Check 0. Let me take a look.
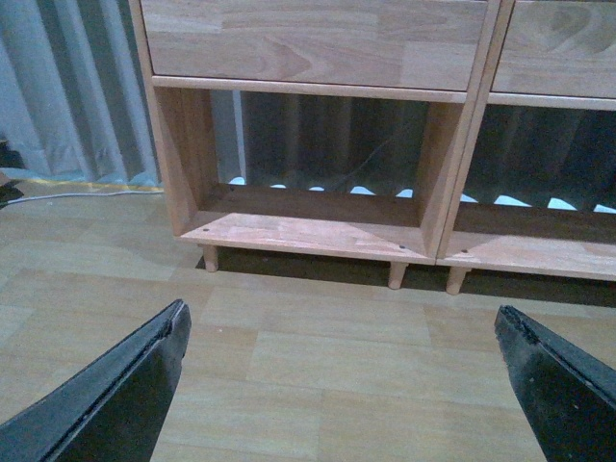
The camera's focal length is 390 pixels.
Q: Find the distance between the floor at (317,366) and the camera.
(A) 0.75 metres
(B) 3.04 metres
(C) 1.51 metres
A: (A) 0.75 metres
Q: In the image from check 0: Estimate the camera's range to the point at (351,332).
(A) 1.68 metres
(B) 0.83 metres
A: (B) 0.83 metres
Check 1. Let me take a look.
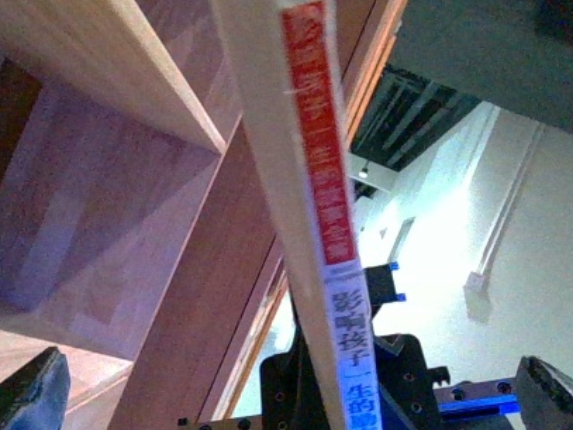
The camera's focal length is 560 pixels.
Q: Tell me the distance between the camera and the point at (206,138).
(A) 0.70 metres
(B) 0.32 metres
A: (A) 0.70 metres
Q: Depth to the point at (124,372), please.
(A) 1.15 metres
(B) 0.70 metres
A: (B) 0.70 metres
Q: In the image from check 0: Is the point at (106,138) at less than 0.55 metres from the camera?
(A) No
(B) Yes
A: (A) No
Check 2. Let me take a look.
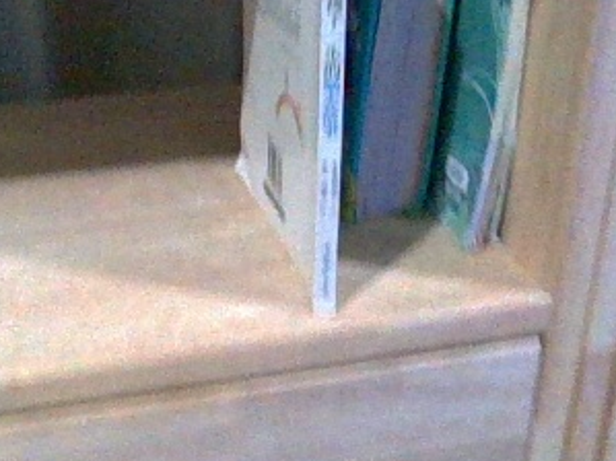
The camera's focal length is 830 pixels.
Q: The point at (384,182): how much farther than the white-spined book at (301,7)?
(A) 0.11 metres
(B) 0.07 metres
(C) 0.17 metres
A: (A) 0.11 metres
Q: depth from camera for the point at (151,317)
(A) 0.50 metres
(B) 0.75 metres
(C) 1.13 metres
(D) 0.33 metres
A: (D) 0.33 metres
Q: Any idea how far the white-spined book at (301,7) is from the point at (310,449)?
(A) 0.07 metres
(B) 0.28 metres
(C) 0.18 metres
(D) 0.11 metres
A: (C) 0.18 metres
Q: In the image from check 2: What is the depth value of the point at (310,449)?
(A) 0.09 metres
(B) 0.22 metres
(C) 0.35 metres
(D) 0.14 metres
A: (C) 0.35 metres
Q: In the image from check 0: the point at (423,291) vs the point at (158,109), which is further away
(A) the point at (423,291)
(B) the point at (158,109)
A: (A) the point at (423,291)
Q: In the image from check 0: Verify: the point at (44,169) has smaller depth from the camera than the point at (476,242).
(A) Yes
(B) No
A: (B) No
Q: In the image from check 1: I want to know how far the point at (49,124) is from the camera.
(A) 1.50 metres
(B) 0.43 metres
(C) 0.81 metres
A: (C) 0.81 metres
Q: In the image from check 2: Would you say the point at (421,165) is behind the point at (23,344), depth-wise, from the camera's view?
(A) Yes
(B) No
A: (A) Yes
